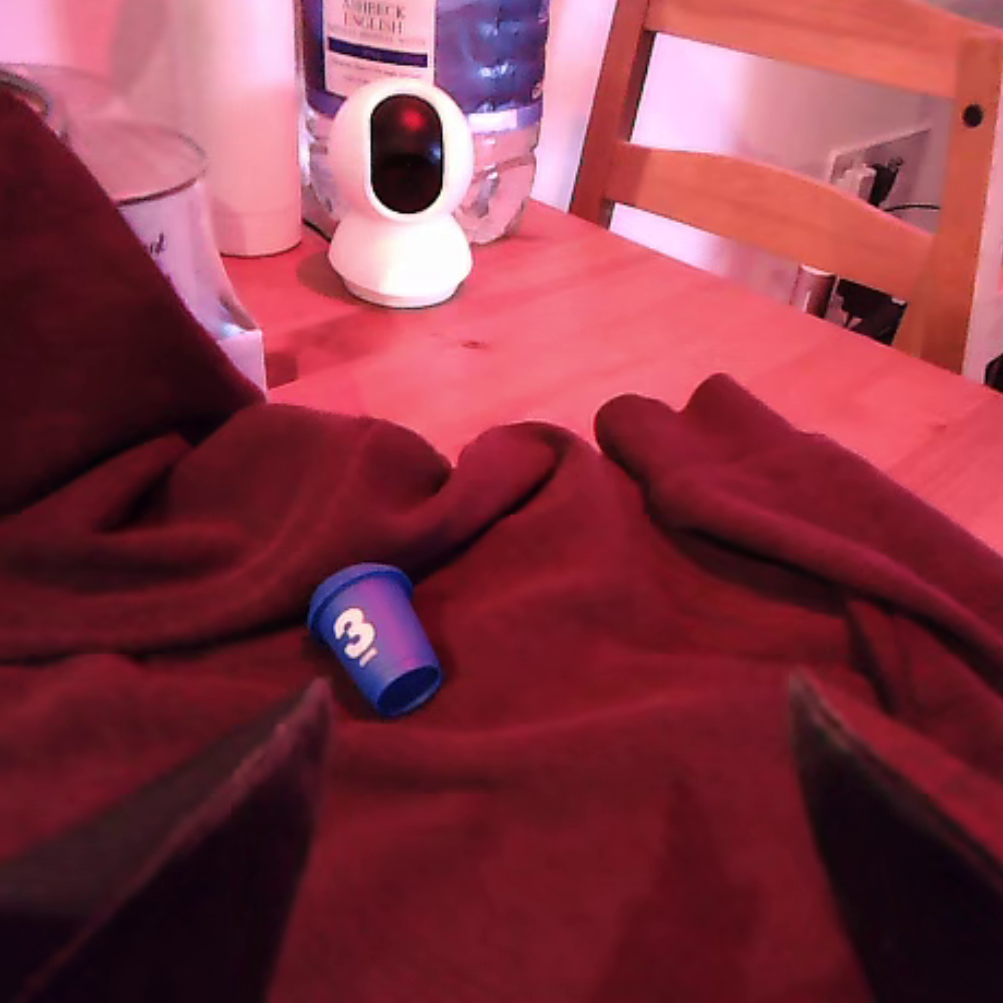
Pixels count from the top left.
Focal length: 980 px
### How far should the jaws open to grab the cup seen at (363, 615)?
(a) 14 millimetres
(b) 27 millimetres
b

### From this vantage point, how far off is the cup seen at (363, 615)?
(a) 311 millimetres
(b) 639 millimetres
a

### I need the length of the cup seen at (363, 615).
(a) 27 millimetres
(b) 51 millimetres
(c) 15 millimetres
b

